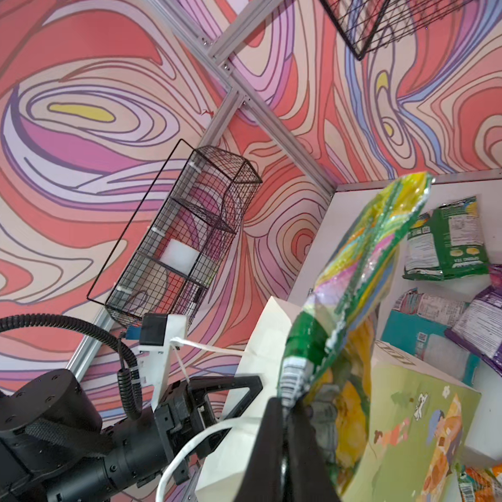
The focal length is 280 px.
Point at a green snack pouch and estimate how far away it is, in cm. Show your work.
Location: (445, 237)
Edges: (434, 209), (448, 278)
Apparent size = sqrt((448 - 434)^2 + (278 - 209)^2) = 70 px
Real size: about 13.1 cm
Distance from the camera = focal length * real size / apparent size = 280 * 13.1 / 70 = 52.4 cm
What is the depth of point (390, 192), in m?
0.123
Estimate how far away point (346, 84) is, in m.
0.567
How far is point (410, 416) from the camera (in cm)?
27.7
